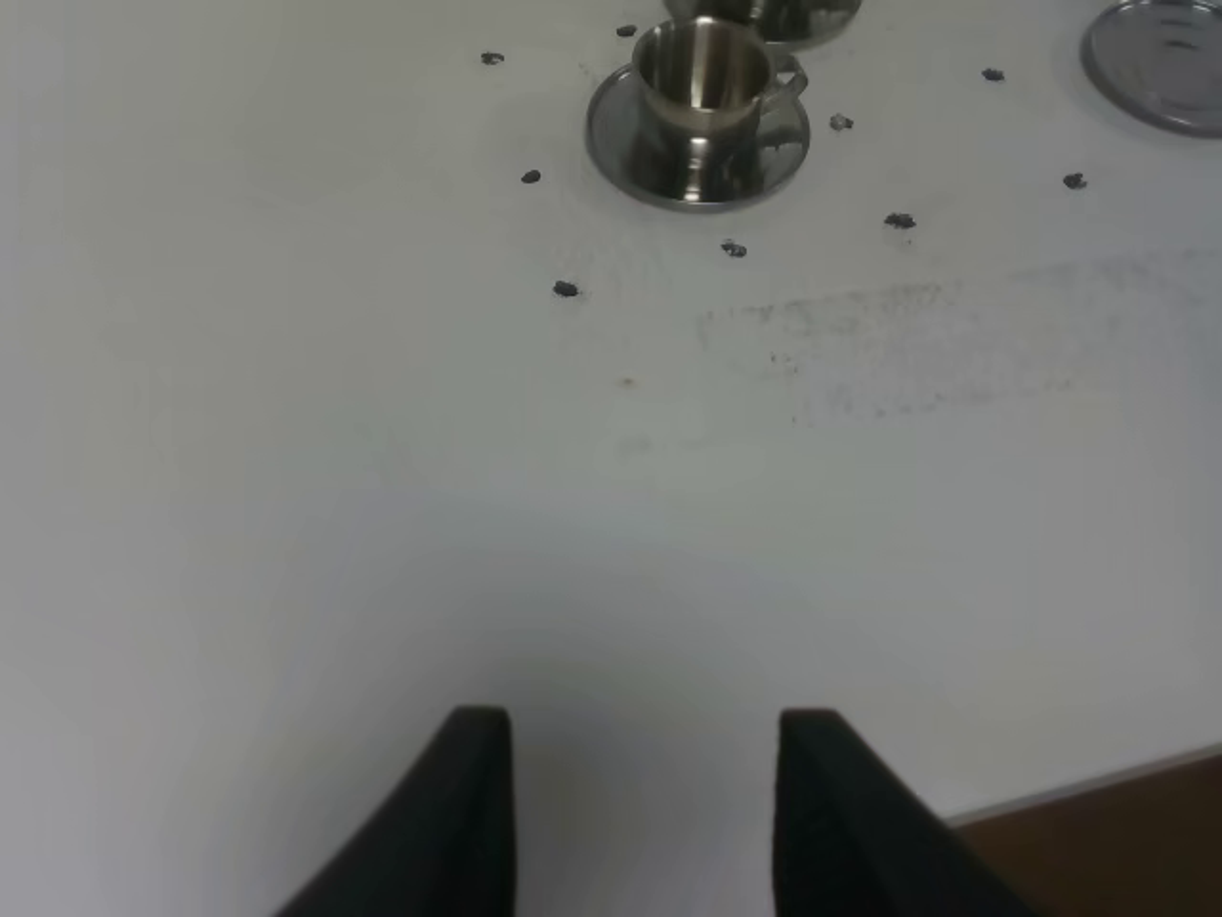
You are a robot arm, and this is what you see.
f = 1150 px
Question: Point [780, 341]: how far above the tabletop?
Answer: 0 mm

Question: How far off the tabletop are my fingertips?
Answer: 205 mm

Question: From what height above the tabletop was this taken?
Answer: 324 mm

